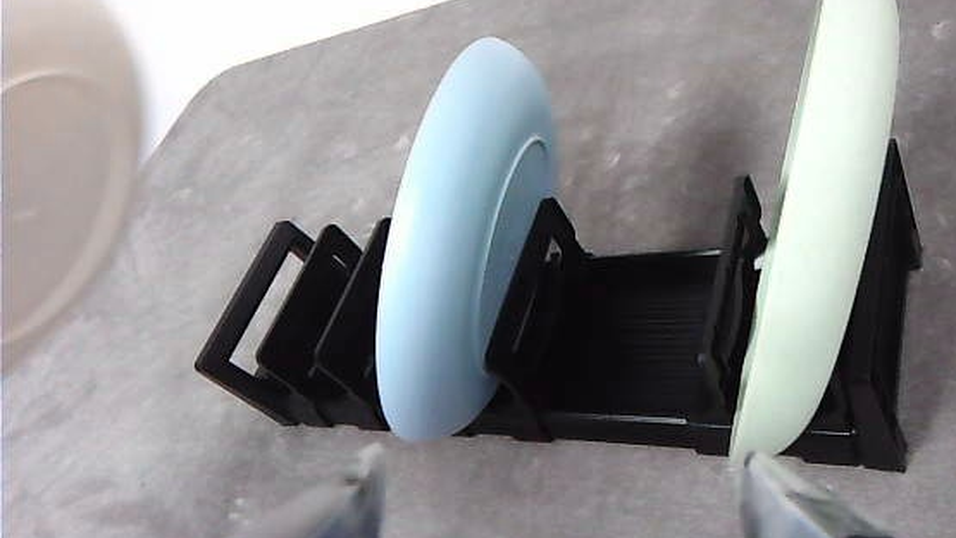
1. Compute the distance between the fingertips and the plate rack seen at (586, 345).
31.0cm
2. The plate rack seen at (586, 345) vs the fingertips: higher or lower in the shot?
higher
